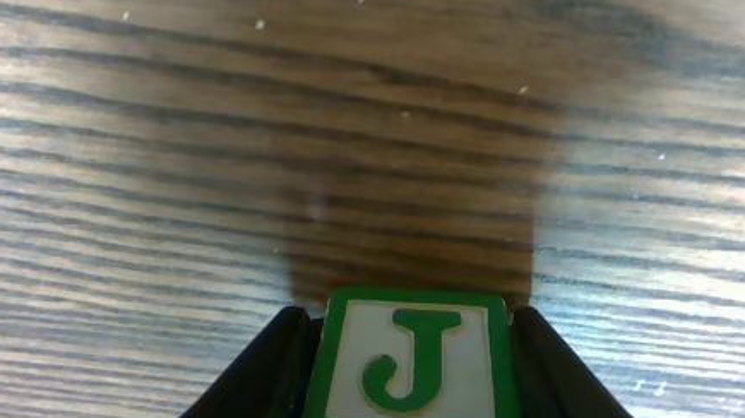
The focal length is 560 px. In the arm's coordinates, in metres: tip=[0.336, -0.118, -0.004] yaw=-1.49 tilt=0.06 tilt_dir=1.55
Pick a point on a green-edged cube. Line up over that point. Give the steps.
Green-edged cube: at (413, 389)
Spot straight below the gripper: (390, 316)
Offset right in the image ≈ 0.005 m
Offset up in the image ≈ 0.006 m, after correcting for the viewing angle (in raw pixels, the point is below the landing spot)
Image right, in the arm's axes = (cos(yaw), sin(yaw)) = (cos(-1.49), sin(-1.49)) = (0.081, -0.997)
Image up, in the arm's axes = (-sin(yaw), cos(yaw)) = (0.997, 0.081)
Move = offset right × image right + offset up × image up = 0.005 × (0.081, -0.997) + 0.006 × (0.997, 0.081) = (0.006, -0.004) m
Goal = tip + move = (0.336, -0.118) + (0.006, -0.004) = (0.342, -0.122) m
Length of the move = √(0.006² + (-0.004)²) = 0.007 m
Lined up before moving (within 0.02 m)? 0.007 < 0.02, so yes
